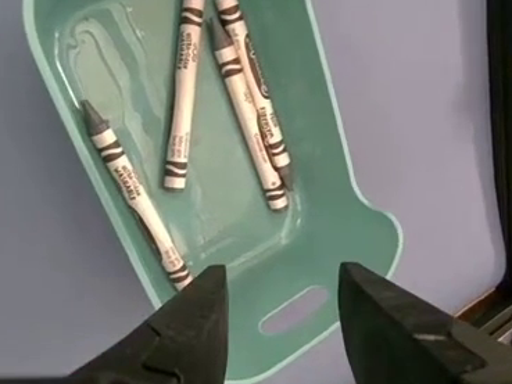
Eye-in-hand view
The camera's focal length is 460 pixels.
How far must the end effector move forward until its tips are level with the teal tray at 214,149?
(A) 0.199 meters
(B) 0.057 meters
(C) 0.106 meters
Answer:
C
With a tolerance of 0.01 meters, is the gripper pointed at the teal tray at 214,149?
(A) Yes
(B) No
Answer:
B
